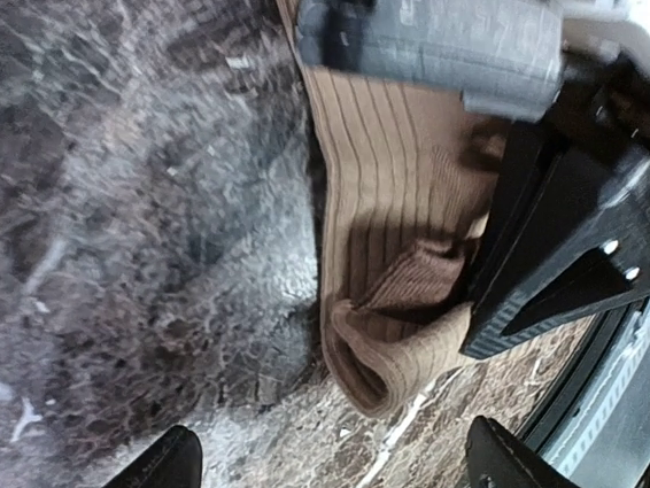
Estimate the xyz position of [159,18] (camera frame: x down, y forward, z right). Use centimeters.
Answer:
(-6.0, 8.7, -4.5)

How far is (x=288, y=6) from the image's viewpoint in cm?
9.8

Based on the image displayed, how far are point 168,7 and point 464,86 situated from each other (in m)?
0.080

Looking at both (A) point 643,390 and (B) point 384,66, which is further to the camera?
(A) point 643,390

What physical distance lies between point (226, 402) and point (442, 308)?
0.073 m

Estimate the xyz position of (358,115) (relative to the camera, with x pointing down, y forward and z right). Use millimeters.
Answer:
(-38, 111, 10)

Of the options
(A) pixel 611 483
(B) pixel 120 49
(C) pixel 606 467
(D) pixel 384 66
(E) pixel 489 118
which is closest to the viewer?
(D) pixel 384 66

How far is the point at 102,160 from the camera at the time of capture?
3.44 inches

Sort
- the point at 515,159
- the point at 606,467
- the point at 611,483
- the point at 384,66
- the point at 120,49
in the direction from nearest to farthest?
1. the point at 384,66
2. the point at 120,49
3. the point at 515,159
4. the point at 606,467
5. the point at 611,483

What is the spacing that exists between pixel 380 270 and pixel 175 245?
0.061m

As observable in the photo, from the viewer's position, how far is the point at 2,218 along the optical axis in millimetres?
77

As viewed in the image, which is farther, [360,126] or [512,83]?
[360,126]

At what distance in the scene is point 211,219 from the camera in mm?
102

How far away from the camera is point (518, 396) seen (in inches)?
6.97

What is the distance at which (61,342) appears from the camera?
0.087m

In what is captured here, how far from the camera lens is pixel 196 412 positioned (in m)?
0.107

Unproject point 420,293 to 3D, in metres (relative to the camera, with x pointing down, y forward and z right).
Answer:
(0.015, 0.116, 0.029)

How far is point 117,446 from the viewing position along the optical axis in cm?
9.7

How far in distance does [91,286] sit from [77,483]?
6.7 cm

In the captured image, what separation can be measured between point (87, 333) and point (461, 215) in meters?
0.122

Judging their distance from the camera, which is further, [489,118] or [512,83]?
[489,118]

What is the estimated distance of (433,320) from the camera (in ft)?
0.394

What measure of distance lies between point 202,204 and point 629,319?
30.5cm
